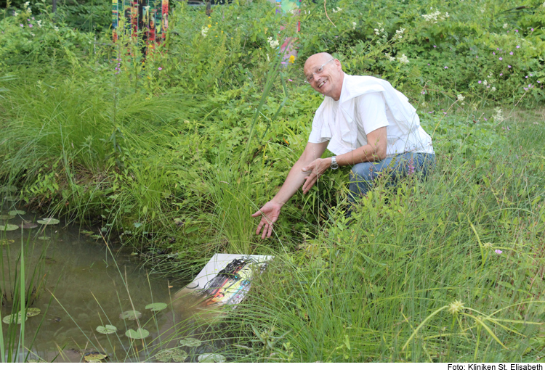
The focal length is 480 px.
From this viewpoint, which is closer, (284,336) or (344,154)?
(284,336)

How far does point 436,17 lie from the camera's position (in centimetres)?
586

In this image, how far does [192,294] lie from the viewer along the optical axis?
110 inches

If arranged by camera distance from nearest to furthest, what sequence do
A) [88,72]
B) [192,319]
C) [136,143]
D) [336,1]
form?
[192,319] < [136,143] < [88,72] < [336,1]

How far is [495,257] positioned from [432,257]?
0.26 meters

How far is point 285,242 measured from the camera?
303cm

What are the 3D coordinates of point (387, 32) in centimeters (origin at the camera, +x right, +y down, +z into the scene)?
(142, -197, 593)

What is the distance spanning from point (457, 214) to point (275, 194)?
133 cm

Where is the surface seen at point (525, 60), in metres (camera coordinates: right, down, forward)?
(2.92, -1.51, 5.55)

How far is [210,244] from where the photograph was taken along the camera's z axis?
3191 millimetres

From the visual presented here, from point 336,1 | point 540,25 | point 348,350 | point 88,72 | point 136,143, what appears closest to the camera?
point 348,350

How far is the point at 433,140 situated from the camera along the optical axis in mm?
3426

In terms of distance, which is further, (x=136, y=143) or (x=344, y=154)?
(x=136, y=143)

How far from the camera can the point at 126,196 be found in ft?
11.6

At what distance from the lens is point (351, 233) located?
7.40 ft

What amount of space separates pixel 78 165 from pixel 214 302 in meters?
1.92

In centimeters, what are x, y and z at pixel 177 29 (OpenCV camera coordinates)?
(-97, -165, 490)

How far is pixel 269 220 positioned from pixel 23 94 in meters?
2.83

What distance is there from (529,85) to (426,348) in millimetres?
4485

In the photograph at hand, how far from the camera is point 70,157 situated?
3.72 m

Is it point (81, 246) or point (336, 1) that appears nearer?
point (81, 246)

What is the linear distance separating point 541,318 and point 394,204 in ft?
2.51

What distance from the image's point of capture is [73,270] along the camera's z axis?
313cm
